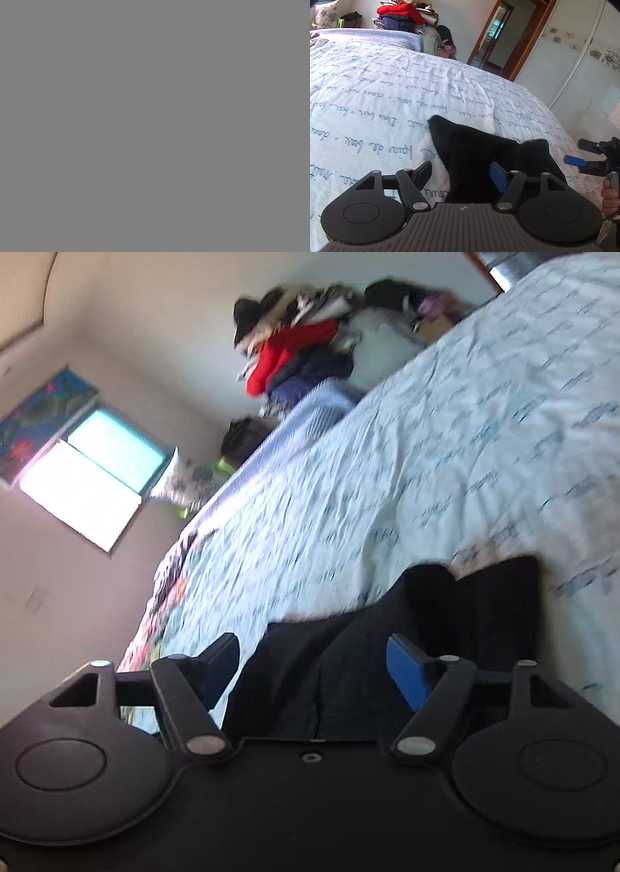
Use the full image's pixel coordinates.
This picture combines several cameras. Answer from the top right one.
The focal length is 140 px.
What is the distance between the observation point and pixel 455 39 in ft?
7.12

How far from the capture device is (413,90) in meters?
0.33

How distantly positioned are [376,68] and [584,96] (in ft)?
3.66

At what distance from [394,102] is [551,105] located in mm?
1130

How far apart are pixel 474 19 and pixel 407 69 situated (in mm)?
2300

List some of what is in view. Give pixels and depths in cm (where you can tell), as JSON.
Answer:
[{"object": "bed", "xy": [387, 97], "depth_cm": 27.7}, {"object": "black pants", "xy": [483, 154]}]

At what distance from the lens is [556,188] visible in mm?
73

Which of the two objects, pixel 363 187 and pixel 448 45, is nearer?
pixel 363 187

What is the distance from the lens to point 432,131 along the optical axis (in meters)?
0.25

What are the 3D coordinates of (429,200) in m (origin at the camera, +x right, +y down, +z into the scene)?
(-0.040, 0.086, 0.160)

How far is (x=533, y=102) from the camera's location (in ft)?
2.17

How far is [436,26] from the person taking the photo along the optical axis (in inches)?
74.34

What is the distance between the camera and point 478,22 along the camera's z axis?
197.7 centimetres

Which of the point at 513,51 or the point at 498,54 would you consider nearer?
the point at 513,51

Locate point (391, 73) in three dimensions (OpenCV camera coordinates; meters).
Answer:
(-0.209, -0.165, 0.363)

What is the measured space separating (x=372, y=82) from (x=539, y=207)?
0.39 metres

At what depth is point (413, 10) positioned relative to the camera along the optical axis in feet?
4.24

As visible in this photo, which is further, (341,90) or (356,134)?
(341,90)
